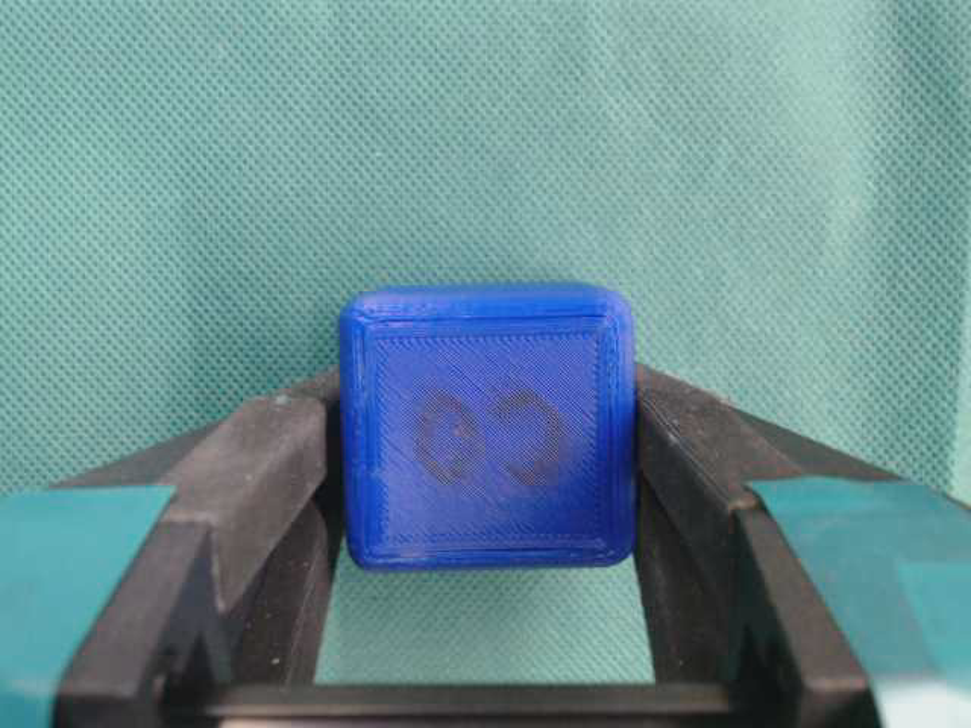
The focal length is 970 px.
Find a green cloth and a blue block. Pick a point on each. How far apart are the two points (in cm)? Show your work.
Green cloth: at (487, 625), depth ≈ 17.5 cm
Blue block: at (487, 395), depth ≈ 12.8 cm
Offset in the image plane ≈ 4.4 cm
Depth offset = 17.5 − 12.8 = 4.7 cm
Total distance = √(offset in the image plane² + depth offset²) = √(4.4² + 4.7²) = 6.4 cm
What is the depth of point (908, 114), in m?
0.167
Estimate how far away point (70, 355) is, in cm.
16.9
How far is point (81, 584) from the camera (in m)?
0.084
